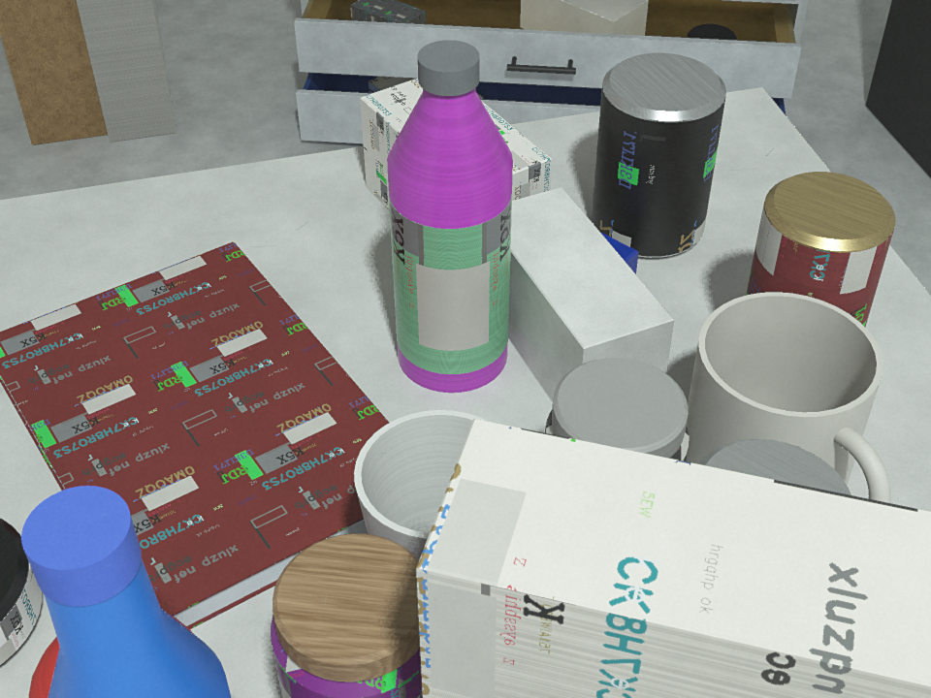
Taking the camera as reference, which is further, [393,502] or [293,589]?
[393,502]

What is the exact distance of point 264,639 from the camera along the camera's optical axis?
1.953ft

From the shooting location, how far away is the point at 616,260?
694 millimetres

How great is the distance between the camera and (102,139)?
2.220 m

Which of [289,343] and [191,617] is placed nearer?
[191,617]

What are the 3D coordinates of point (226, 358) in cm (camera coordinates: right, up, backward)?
(-13.6, -0.5, -71.1)

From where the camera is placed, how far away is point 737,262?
0.799 metres

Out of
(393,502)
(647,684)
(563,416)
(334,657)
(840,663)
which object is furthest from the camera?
(393,502)

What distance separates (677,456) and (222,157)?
176.3cm

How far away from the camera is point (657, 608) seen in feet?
1.121

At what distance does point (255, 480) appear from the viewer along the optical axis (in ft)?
2.115

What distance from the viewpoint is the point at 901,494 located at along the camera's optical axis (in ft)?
2.161

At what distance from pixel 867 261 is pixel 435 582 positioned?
0.362 m

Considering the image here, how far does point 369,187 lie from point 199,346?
0.195 meters

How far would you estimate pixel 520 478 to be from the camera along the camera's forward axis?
376 millimetres

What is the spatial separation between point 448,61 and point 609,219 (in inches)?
8.85

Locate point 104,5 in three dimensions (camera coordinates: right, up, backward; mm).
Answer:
(-588, 560, -2037)
